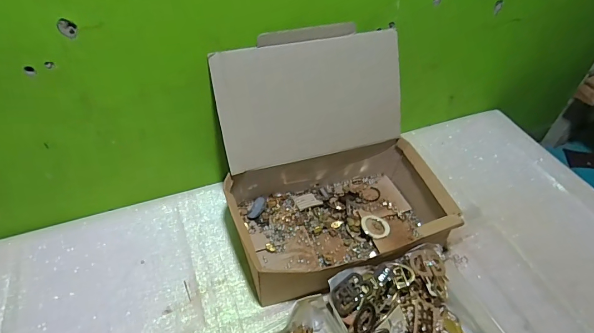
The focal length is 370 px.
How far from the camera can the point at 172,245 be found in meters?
0.62

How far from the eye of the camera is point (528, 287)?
23.05 inches

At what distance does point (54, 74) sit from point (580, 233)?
0.86m

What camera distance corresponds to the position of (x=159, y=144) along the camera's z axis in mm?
616

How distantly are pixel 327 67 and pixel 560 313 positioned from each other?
0.53 metres

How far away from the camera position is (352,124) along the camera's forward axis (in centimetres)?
64.5

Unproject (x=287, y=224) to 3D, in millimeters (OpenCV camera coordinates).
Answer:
(-16, 102, 644)

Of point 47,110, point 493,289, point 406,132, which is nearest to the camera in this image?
point 47,110

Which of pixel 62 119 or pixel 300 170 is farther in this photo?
pixel 300 170

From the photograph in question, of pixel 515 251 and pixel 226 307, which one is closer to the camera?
pixel 226 307

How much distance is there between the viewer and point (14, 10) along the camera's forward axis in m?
0.41

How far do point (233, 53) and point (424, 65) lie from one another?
1.450 feet

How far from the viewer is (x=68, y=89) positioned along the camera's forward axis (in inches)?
19.52

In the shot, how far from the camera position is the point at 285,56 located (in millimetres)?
571

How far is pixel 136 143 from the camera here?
59.6cm

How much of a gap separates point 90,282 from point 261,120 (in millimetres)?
370

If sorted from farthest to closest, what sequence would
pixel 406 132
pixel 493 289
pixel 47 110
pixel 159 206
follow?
pixel 406 132, pixel 159 206, pixel 493 289, pixel 47 110

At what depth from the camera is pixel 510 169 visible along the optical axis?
2.491 feet

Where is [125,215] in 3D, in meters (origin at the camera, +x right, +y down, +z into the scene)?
(-0.313, 0.089, 0.670)

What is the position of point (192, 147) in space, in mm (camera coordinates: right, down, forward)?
(-183, -34, 643)

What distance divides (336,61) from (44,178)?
1.659 feet

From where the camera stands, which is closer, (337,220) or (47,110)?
(47,110)

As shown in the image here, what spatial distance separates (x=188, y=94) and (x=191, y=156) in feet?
0.42
